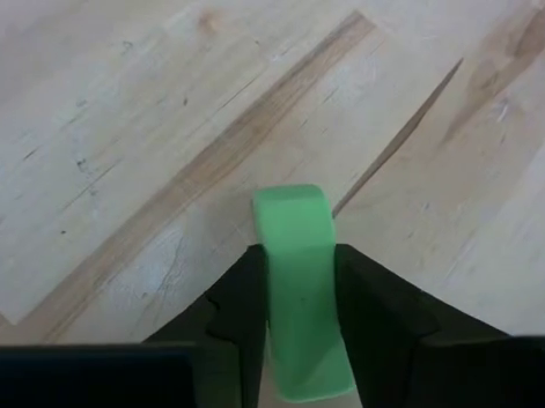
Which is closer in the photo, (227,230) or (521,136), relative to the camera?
(227,230)

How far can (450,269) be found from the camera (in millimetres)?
118

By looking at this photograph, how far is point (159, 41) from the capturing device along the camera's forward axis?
0.409ft

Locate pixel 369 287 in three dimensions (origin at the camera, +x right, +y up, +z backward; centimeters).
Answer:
(2.0, -1.7, -7.9)

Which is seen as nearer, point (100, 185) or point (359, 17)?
point (100, 185)

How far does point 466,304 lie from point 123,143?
0.378 ft

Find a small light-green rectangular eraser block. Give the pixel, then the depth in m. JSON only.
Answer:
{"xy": [297, 284], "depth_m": 0.100}

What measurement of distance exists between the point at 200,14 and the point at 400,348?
0.122 metres

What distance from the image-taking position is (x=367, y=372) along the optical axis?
8.2 centimetres

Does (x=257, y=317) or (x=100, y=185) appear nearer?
(x=257, y=317)

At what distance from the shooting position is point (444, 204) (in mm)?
124

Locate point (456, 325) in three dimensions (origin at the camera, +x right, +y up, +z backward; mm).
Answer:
(31, -20, -63)

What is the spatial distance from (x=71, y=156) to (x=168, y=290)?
0.049 metres

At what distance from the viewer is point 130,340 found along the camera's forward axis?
3.83 inches

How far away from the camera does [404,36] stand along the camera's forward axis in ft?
0.466

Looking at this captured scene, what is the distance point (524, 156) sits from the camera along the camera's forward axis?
0.135 meters

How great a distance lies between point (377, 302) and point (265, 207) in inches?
1.67

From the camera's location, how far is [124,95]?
11.7 cm
